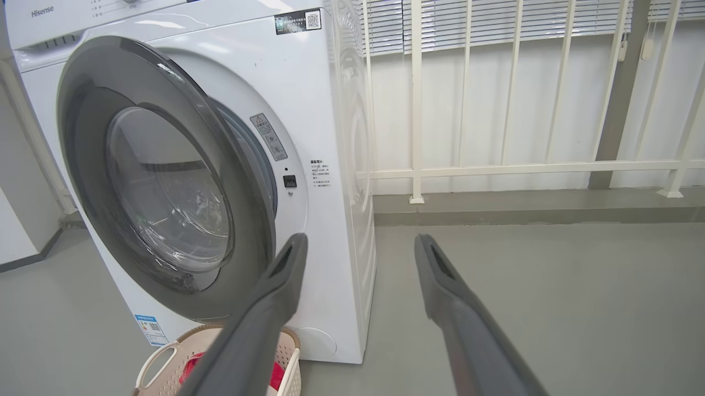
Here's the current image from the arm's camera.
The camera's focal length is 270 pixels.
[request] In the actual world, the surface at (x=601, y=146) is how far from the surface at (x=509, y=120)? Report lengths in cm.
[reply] About 54.8 cm
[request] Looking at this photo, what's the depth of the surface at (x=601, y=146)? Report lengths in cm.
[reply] About 132.4 cm
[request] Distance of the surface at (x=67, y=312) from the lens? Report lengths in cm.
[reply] About 97.2 cm
